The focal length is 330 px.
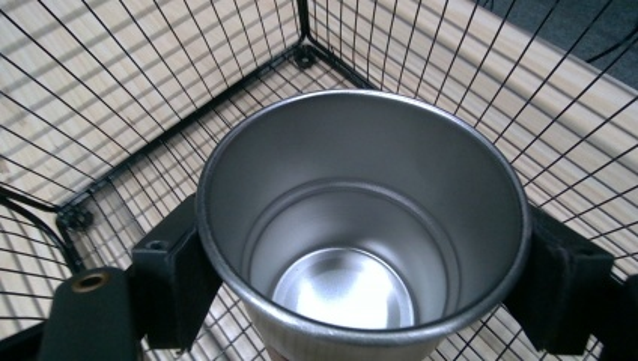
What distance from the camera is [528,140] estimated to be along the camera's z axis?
20.1 centimetres

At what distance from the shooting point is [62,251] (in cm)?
18.6

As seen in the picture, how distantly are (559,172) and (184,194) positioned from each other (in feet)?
0.741

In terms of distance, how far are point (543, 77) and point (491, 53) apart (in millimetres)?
38

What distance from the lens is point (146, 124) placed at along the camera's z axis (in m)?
0.228

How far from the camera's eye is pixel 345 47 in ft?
0.778

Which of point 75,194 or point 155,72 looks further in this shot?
point 155,72

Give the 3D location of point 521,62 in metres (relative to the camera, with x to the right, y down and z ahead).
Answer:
(0.142, -0.083, 0.228)

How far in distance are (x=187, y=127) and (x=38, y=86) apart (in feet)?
0.443

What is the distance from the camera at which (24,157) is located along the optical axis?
0.224m

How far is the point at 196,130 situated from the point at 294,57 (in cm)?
8.7

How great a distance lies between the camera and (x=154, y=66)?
0.822ft

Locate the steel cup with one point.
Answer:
(361,226)

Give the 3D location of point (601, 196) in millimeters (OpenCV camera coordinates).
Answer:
(161, 9, 185)

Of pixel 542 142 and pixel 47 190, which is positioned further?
pixel 47 190

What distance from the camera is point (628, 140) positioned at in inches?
7.77

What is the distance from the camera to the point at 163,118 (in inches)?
9.02
